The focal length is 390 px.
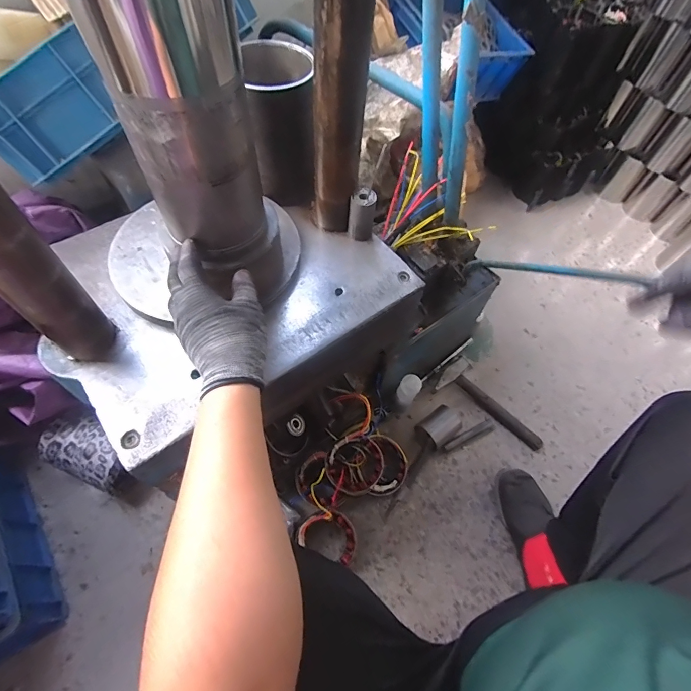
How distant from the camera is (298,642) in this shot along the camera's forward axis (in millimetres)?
298

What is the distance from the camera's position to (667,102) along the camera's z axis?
1190mm

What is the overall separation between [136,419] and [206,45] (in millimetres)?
383

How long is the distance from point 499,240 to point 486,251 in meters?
0.057

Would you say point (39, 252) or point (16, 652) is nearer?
point (39, 252)

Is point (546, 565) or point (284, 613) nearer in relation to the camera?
point (284, 613)

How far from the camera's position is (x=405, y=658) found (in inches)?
14.88

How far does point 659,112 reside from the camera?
1212 mm

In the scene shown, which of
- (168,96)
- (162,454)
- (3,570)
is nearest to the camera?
(168,96)

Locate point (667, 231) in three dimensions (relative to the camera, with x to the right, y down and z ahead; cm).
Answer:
(107.3, -38.2, 131.5)

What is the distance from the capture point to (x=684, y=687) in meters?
0.269

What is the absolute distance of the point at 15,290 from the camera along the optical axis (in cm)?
38.3

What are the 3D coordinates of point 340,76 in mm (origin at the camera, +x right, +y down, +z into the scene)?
(-6, -302, 442)

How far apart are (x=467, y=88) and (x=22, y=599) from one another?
1015 millimetres

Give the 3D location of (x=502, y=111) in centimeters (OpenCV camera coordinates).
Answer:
(51.5, -76.8, 129.2)

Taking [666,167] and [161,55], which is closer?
[161,55]

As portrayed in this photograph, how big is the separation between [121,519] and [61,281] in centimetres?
56.8

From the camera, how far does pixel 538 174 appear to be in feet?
4.393

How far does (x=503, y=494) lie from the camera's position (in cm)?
84.3

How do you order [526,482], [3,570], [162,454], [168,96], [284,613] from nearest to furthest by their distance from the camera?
[284,613]
[168,96]
[162,454]
[3,570]
[526,482]

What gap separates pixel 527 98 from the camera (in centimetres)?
120.2

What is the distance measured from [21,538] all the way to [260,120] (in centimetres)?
82.3

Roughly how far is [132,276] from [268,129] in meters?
0.277
